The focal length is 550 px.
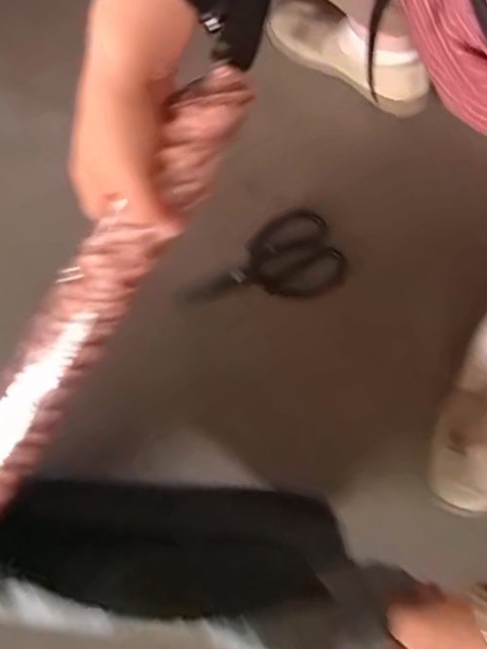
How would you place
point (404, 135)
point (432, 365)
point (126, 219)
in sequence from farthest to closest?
point (404, 135)
point (432, 365)
point (126, 219)

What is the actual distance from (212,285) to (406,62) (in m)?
0.37

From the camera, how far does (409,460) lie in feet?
1.96

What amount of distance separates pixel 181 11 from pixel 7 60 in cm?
62.5

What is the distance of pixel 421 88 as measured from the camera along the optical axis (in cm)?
68.3

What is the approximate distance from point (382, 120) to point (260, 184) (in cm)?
19.5

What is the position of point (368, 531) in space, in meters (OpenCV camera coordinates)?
(0.147, 0.236, 0.661)

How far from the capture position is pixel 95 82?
0.34m

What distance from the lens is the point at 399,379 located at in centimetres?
63.3

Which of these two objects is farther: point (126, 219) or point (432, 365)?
point (432, 365)

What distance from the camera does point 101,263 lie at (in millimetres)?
393

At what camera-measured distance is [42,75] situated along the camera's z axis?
844 millimetres

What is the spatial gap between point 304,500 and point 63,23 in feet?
2.48

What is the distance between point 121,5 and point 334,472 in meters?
0.48

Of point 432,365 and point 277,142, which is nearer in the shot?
point 432,365

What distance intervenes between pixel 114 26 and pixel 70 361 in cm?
24.5

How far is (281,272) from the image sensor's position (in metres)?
0.68

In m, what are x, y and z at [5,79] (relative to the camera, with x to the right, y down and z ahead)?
(-0.367, -0.381, 0.832)

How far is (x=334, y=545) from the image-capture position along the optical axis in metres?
0.54

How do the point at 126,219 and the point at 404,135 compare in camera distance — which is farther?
the point at 404,135

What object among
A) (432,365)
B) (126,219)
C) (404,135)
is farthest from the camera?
(404,135)

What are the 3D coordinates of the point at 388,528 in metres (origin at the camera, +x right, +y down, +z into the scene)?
(0.169, 0.231, 0.655)

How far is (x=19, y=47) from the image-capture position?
0.81 m
